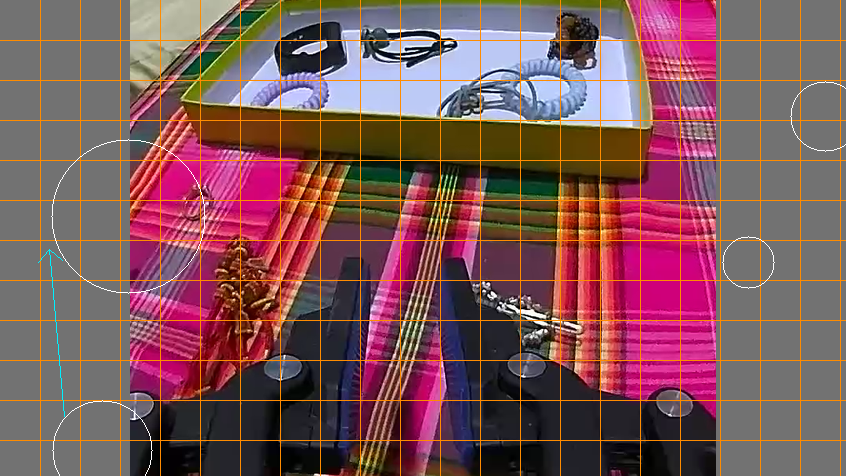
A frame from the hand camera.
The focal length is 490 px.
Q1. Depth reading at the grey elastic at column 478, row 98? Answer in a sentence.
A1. The grey elastic at column 478, row 98 sits 27.3 centimeters from the camera.

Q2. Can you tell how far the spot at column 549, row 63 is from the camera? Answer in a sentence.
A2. The distance between the lens and the spot at column 549, row 63 is 28.5 centimeters.

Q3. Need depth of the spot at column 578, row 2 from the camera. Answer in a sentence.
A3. Along the camera's viewing axis, the spot at column 578, row 2 is 29.9 centimeters out.

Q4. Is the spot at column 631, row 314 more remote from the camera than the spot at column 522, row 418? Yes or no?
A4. Yes.

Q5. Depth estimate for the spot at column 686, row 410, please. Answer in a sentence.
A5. The camera's distance to the spot at column 686, row 410 comes out to 7.2 centimeters.

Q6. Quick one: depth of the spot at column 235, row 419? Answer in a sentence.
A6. The range from the camera to the spot at column 235, row 419 is 6.9 centimeters.

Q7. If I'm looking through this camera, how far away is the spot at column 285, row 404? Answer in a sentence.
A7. The spot at column 285, row 404 has a depth from the camera of 7.5 centimeters.

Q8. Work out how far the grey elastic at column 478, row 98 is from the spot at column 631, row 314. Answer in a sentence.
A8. The segment joining the grey elastic at column 478, row 98 and the spot at column 631, row 314 has a length of 15.3 centimeters.

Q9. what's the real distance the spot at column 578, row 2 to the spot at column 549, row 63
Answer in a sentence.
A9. The Euclidean distance from the spot at column 578, row 2 to the spot at column 549, row 63 measures 6.4 centimeters.

